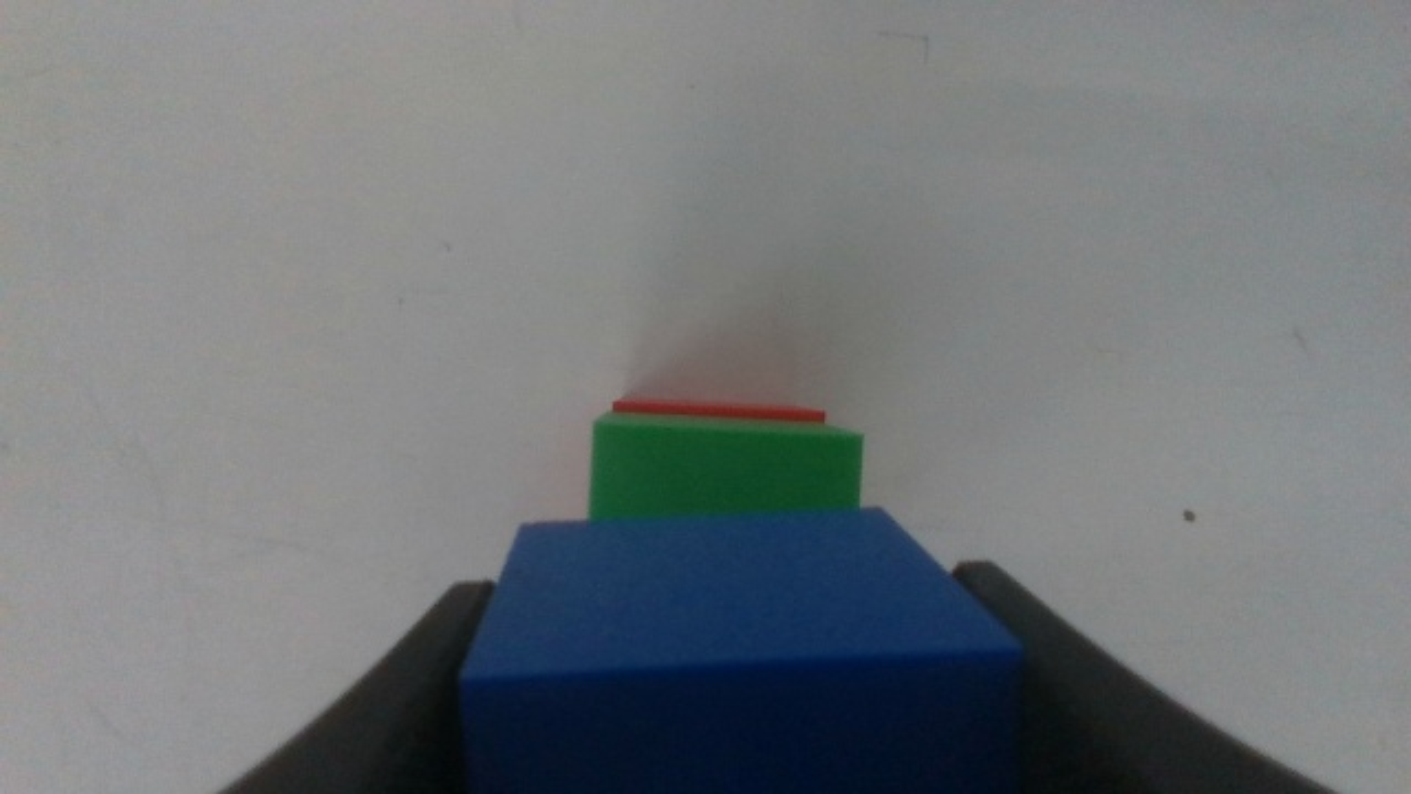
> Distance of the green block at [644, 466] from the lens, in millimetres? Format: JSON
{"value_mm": 214}
